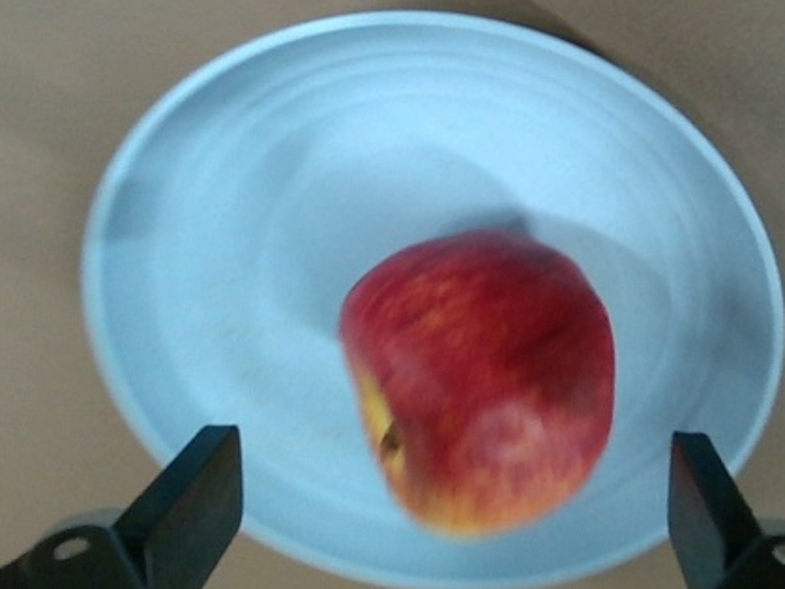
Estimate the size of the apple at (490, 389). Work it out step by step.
Physical span: about 7.0 cm
Edge pixels: (451, 236), (525, 522)
Span in the image = sqrt((525 - 451)^2 + (522 - 236)^2) = 295 px
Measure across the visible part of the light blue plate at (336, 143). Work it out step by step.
Physical span: about 19.5 cm
Edge pixels: (85, 302), (780, 302)
Span in the image = 780 - 85 = 695 px
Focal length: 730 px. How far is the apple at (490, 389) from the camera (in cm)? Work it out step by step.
Depth = focal length * physical span / span in the image = 730 * 7.0 / 295 = 17.3 cm
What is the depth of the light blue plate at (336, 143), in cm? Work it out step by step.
Depth = focal length * physical span / span in the image = 730 * 19.5 / 695 = 20.5 cm
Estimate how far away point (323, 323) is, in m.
0.23
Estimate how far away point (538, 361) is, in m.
0.16
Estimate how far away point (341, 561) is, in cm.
25.2
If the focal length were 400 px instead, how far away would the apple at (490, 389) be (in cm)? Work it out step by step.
Depth = focal length * physical span / span in the image = 400 * 7.0 / 295 = 9.5 cm
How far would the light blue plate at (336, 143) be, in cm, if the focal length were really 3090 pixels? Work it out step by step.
Depth = focal length * physical span / span in the image = 3090 * 19.5 / 695 = 86.7 cm
